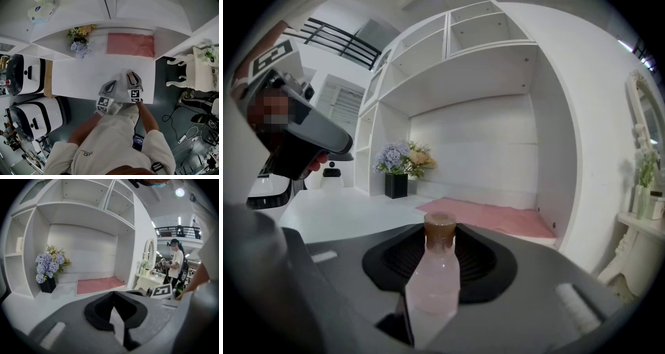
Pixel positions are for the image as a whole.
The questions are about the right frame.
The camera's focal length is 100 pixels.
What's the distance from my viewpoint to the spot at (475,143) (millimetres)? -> 445mm.
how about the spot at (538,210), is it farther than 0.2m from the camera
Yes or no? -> Yes.
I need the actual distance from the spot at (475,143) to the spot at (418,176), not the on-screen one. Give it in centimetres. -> 32.8cm.
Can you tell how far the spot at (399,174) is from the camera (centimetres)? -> 47.0cm.
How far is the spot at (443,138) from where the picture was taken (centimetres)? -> 52.6cm.
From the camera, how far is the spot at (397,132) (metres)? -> 0.572m.
